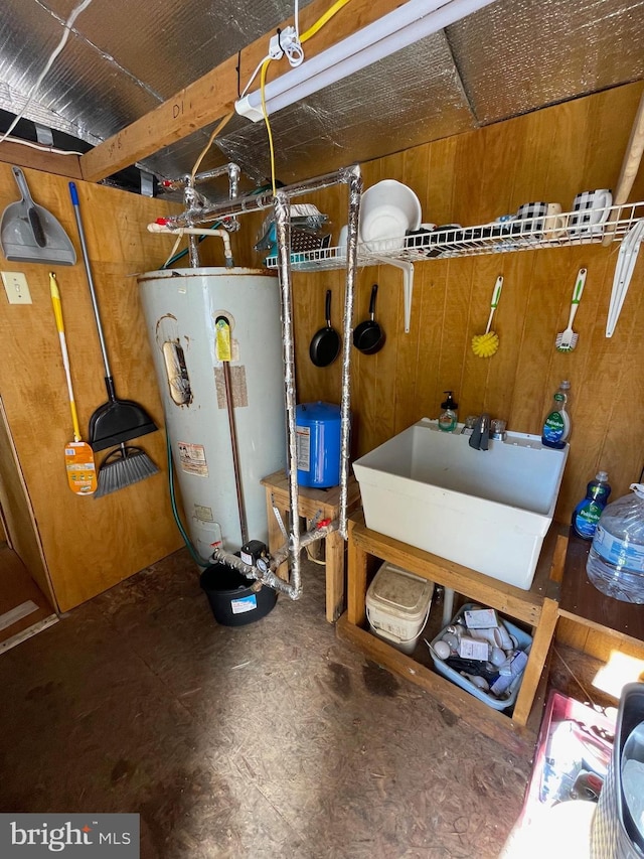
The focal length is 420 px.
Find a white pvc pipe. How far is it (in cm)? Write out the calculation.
Position in the image: (196, 233)
Endpoints: (148, 224), (229, 246)
Apparent span = sqrt((229 - 148)^2 + (246 - 224)^2) = 84 px
Physical span ≈ 29.3 cm
Distance = focal length * physical span / apparent span = 420 * 29.3 / 84 = 146.5 cm
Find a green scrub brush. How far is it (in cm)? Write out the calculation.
Position in the image: (569, 332)
Endpoints: (564, 350), (583, 269)
Apparent span = sqrt((583 - 564)^2 + (350 - 269)^2) = 83 px
Physical span ≈ 24.8 cm
Distance = focal length * physical span / apparent span = 420 * 24.8 / 83 = 125.5 cm
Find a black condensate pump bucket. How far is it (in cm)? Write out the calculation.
Position in the image: (235, 596)
Endpoints: (200, 577), (267, 613)
Apparent span = sqrt((267 - 200)^2 + (613 - 577)^2) = 76 px
Physical span ≈ 28.6 cm
Distance = focal length * physical span / apparent span = 420 * 28.6 / 76 = 158.1 cm
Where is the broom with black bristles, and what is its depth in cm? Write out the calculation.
Position in the image: (115, 409)
Endpoints: (72, 182), (127, 484)
Apparent span = sqrt((127 - 72)^2 + (484 - 182)^2) = 307 px
Physical span ≈ 127.4 cm
Distance = focal length * physical span / apparent span = 420 * 127.4 / 307 = 174.3 cm
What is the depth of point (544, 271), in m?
1.271
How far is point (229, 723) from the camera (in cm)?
130.9
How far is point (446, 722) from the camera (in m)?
1.289
